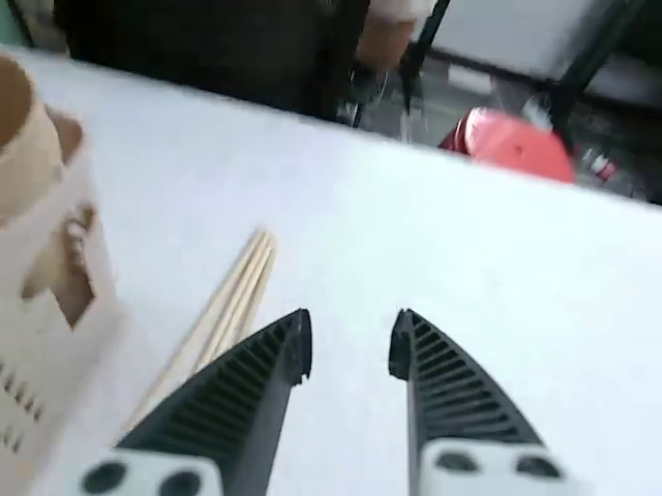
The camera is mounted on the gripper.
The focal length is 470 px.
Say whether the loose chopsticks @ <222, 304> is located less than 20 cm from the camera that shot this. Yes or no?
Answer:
no
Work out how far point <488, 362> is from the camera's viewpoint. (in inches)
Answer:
I'd say 13.4 in.
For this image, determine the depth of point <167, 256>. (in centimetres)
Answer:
I'd estimate 33.2 cm.
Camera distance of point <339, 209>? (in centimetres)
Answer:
About 39.1 cm.
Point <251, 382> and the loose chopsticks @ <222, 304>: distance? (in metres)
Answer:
Best guess: 0.227 m.
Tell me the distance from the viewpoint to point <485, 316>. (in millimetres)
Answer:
It's 362 mm away.
